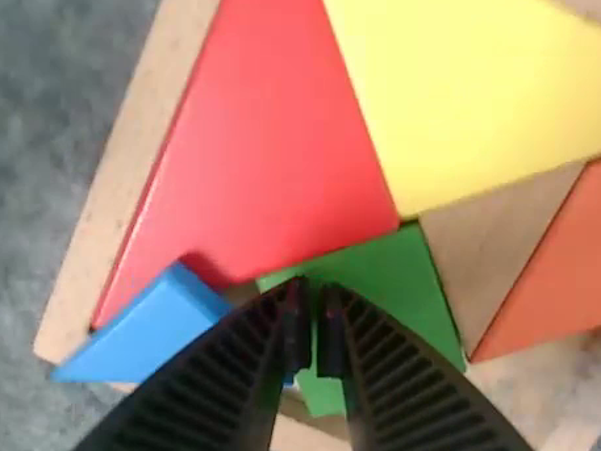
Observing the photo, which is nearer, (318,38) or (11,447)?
(318,38)

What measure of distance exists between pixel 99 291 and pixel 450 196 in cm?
7.6

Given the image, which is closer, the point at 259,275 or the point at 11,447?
the point at 259,275

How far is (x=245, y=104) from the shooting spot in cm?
11.5

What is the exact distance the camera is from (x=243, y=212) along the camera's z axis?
0.122 meters

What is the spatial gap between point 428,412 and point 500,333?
1.59 inches

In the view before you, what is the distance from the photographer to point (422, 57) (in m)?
0.109

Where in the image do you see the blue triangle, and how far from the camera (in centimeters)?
[140,333], 12.6 centimeters

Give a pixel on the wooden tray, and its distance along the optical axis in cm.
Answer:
[140,117], 11.8 cm

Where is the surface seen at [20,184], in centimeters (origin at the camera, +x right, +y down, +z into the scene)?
(-5.8, -0.9, 13.1)

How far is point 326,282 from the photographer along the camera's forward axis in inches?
4.90

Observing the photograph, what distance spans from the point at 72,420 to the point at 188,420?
71 millimetres

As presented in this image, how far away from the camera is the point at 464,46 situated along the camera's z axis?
108 mm

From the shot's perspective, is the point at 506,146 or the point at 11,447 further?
the point at 11,447

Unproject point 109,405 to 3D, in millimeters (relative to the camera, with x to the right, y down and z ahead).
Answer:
(-45, 42, 147)

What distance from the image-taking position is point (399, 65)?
0.110 metres

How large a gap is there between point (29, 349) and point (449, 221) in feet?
0.326

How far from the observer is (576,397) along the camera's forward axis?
129mm

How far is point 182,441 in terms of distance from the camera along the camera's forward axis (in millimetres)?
88
